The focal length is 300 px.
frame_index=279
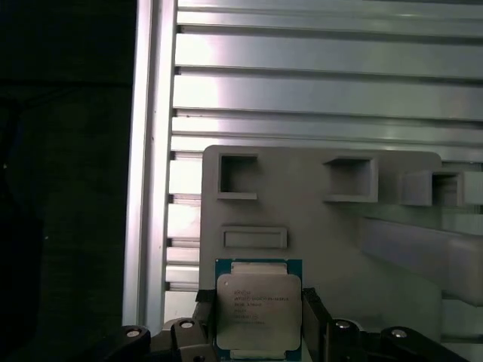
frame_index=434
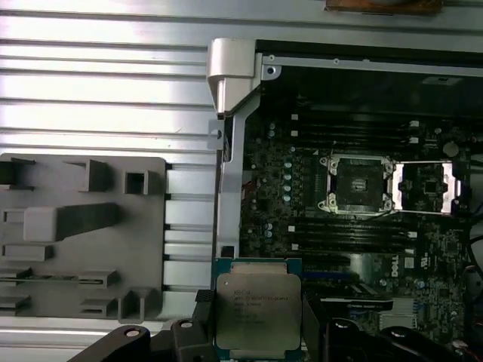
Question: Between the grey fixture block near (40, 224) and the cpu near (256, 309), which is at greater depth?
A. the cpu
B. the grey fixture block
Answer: B. the grey fixture block

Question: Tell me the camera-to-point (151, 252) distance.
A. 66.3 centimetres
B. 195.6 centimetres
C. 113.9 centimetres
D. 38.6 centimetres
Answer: D. 38.6 centimetres

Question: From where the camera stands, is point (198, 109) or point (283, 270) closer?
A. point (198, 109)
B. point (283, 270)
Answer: B. point (283, 270)

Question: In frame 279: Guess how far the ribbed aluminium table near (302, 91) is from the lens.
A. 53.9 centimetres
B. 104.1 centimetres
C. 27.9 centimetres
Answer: C. 27.9 centimetres

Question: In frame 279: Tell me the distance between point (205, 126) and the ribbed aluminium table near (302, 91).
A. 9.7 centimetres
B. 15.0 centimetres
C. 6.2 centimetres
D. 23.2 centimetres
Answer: A. 9.7 centimetres

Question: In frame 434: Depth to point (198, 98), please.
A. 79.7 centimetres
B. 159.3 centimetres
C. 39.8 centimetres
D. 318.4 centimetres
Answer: C. 39.8 centimetres

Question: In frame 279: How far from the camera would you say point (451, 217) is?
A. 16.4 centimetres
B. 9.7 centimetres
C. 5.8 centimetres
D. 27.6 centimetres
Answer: D. 27.6 centimetres

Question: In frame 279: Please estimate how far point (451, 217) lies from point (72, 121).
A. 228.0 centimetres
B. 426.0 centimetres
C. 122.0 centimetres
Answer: C. 122.0 centimetres

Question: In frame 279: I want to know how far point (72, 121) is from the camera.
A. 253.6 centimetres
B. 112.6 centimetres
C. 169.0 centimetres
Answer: B. 112.6 centimetres

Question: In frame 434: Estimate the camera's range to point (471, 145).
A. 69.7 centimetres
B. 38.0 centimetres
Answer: B. 38.0 centimetres

